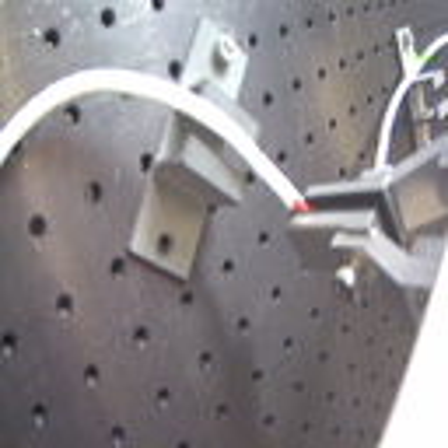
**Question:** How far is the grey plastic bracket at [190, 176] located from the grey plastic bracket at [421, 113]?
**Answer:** 24cm

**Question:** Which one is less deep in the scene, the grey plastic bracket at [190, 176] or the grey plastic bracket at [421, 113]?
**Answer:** the grey plastic bracket at [190, 176]

